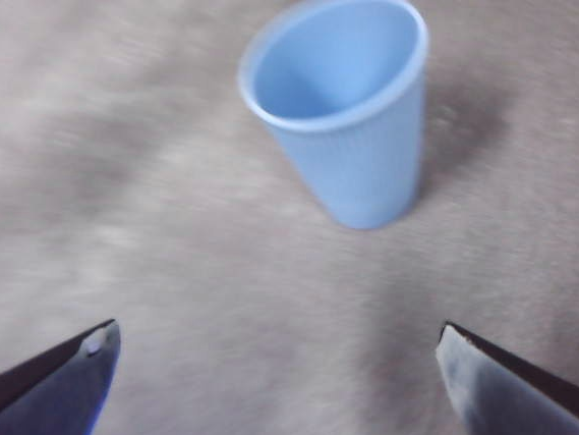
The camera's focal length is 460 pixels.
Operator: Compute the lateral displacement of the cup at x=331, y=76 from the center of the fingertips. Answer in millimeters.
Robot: right by 27
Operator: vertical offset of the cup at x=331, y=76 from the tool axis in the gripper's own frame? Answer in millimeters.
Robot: up by 66
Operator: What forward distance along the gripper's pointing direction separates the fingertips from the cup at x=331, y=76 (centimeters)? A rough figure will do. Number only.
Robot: 15
